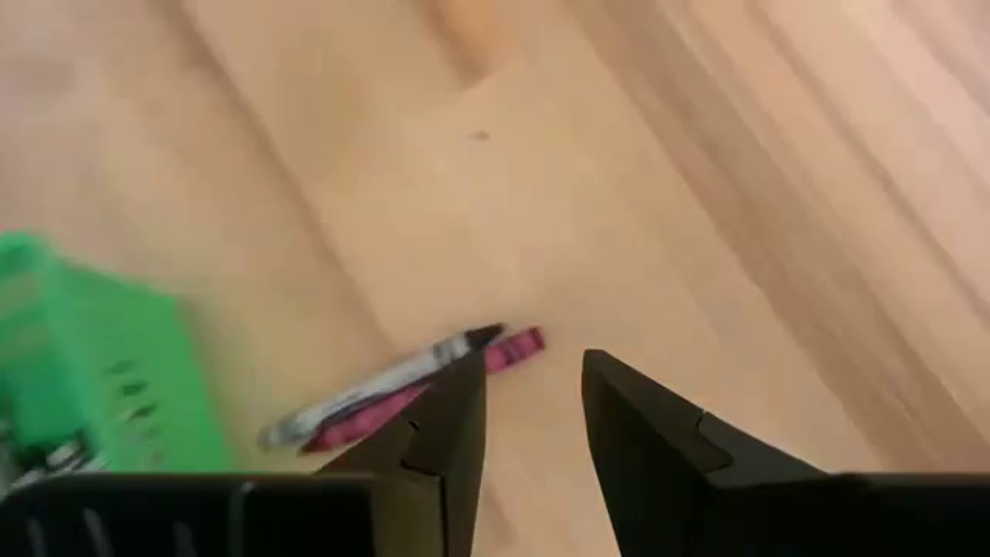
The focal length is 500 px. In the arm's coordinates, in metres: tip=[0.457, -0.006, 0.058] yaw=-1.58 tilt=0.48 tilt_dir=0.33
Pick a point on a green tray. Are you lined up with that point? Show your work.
Green tray: pixel (101, 379)
Spot straight below the gripper: (552, 353)
Offset right in the image ~ -0.115 m
Offset up in the image ~ -0.005 m
Image right, in the arm's axes = (cos(yaw), sin(yaw)) = (cos(-1.58), sin(-1.58)) = (-0.009, -1.000)
Image up, in the arm's axes = (-sin(yaw), cos(yaw)) = (1.000, -0.009)
Move = offset right * image right + offset up * image up = -0.115 * (-0.009, -1.000) + (-0.005) * (1.000, -0.009) = (-0.004, 0.115) m
Target = tip + move = (0.457, -0.006) + (-0.004, 0.115) = (0.453, 0.109) m
Length of the move = sqrt((-0.004)**2 + 0.115**2) = 0.115 m
Lined up (within 0.02 m)? 0.115 >= 0.02, so no
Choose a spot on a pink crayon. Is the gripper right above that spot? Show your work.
Pink crayon: pixel (523, 345)
Spot straight below the gripper: (552, 353)
Offset right in the image ~ -0.009 m
Offset up in the image ~ 0.003 m
Image right, in the arm's axes = (cos(yaw), sin(yaw)) = (cos(-1.58), sin(-1.58)) = (-0.009, -1.000)
Image up, in the arm's axes = (-sin(yaw), cos(yaw)) = (1.000, -0.009)
Move = offset right * image right + offset up * image up = -0.009 * (-0.009, -1.000) + 0.003 * (1.000, -0.009) = (0.003, 0.009) m
Target = tip + move = (0.457, -0.006) + (0.003, 0.009) = (0.460, 0.003) m
Length of the move = sqrt(0.003**2 + 0.009**2) = 0.009 m
Lined up (within 0.02 m)? 0.009 < 0.02, so yes
